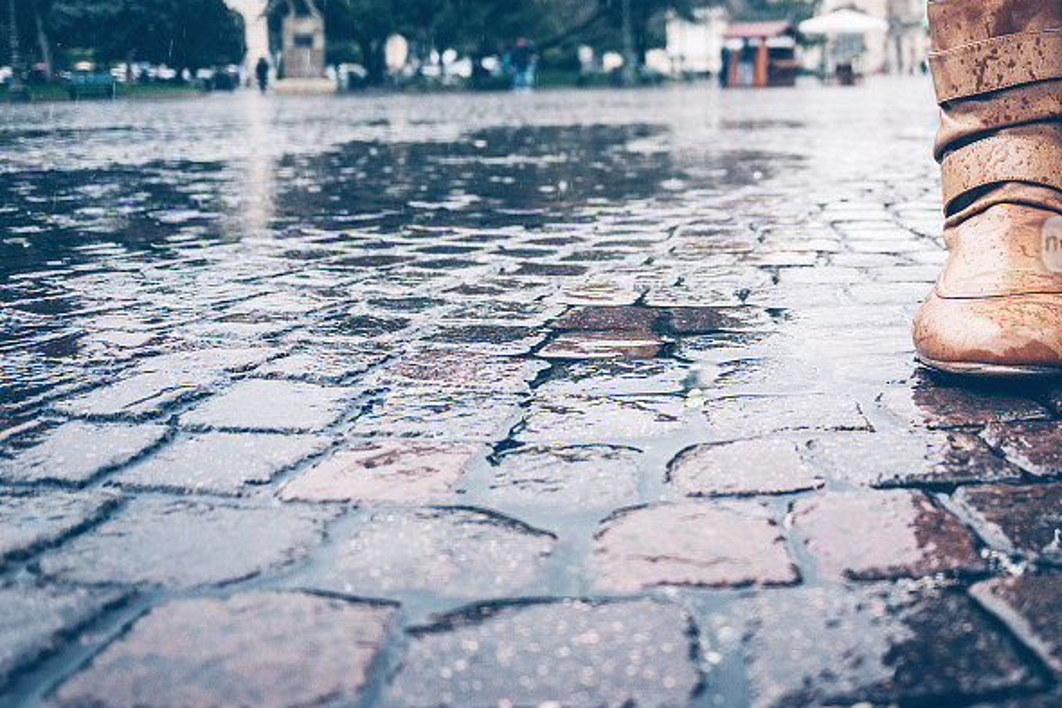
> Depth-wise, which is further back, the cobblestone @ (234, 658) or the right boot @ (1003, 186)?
right boot
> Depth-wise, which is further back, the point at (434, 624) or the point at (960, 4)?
point at (960, 4)
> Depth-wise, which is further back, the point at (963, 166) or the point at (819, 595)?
point at (963, 166)
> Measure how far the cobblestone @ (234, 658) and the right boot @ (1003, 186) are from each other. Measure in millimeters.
528
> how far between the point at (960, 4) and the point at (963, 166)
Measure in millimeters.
99
